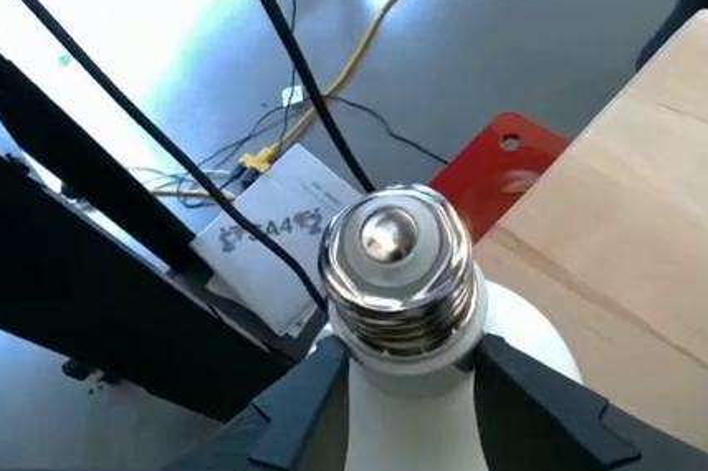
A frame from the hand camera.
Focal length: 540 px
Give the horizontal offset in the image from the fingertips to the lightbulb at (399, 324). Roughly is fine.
left 5mm

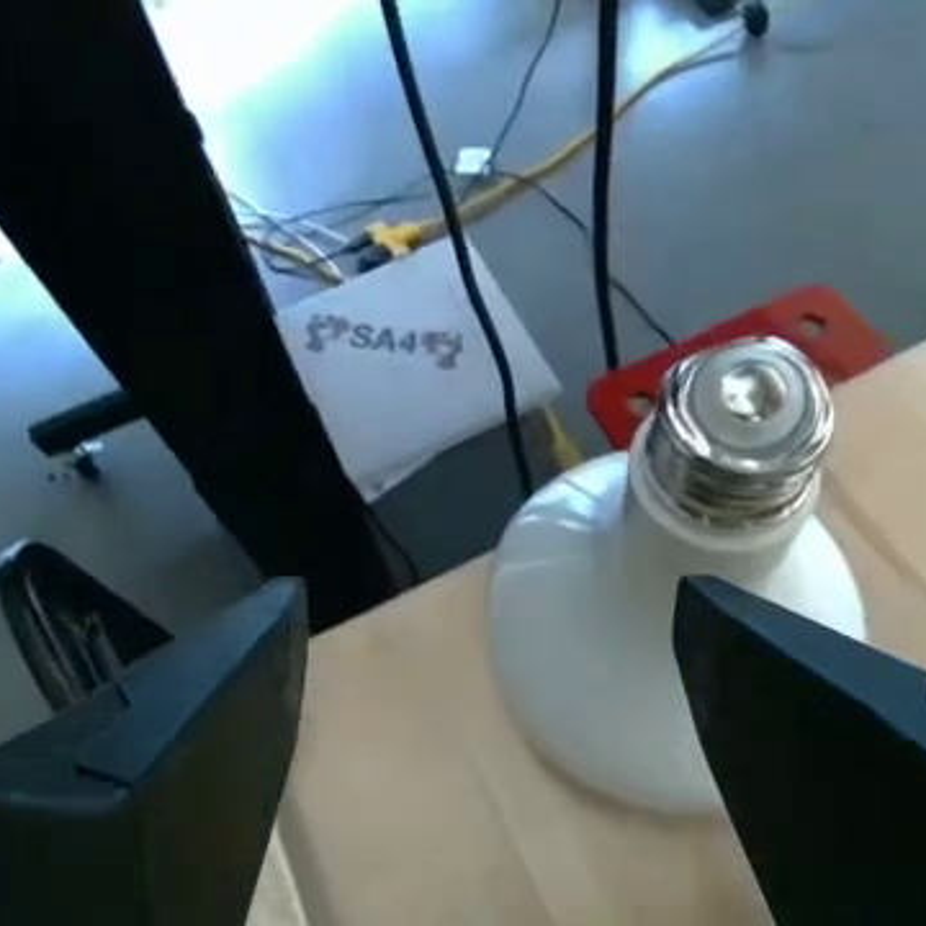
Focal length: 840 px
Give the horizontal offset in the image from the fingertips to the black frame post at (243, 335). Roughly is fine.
left 96mm

